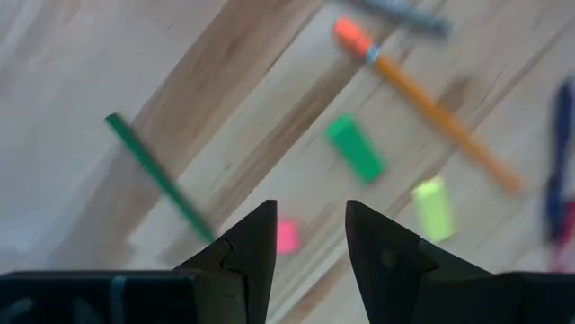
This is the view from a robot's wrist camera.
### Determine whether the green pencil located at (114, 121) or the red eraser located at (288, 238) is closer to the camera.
the green pencil

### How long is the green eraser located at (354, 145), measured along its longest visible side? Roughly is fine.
~5 cm

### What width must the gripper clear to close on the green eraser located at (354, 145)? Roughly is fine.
~2 cm

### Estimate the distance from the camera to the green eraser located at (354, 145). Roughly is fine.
~20 cm

